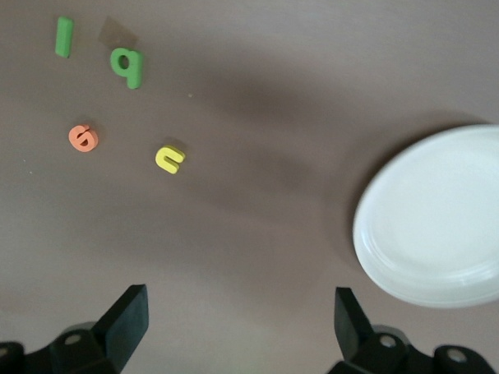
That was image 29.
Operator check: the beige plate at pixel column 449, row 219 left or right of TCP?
Hmm, right.

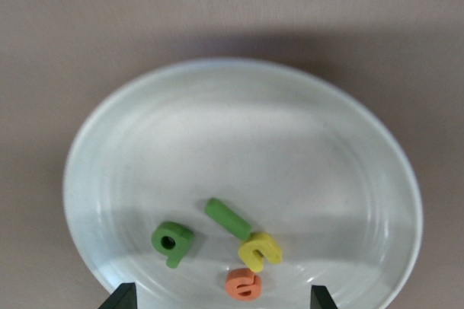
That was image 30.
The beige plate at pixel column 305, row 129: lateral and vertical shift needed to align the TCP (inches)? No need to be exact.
Shift 2 in to the right and 3 in up.

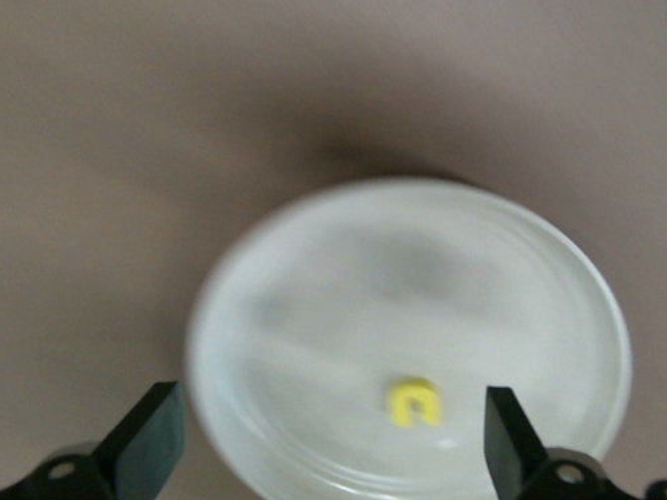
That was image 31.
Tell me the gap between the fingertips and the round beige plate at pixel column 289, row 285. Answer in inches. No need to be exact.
About 3 in straight-line.

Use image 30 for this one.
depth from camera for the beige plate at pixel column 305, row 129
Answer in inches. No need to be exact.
6 in from the camera.

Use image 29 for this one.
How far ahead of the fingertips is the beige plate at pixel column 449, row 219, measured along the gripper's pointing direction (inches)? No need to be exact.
Something like 6 in.

